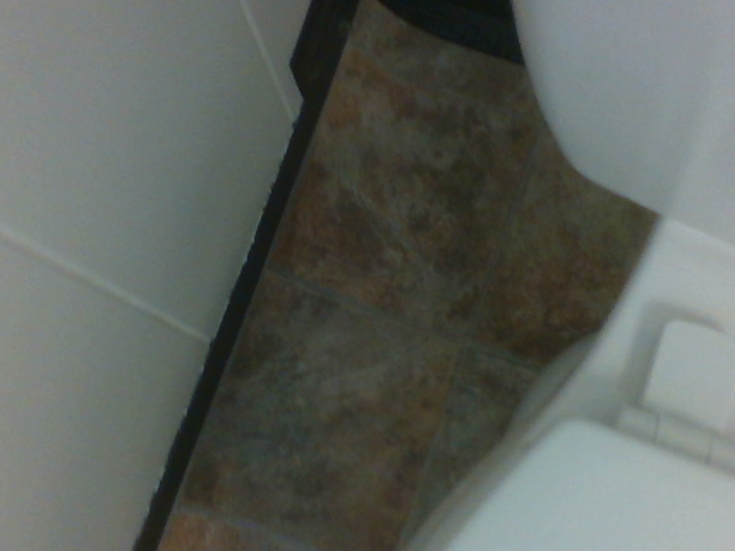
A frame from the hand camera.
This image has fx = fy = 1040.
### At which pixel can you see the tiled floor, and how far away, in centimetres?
column 328, row 399, 85.2 centimeters

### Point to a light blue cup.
Not found

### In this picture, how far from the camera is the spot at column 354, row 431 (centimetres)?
84.6 centimeters

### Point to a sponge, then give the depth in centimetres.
No sponge visible

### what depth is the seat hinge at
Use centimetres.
47.0 centimeters

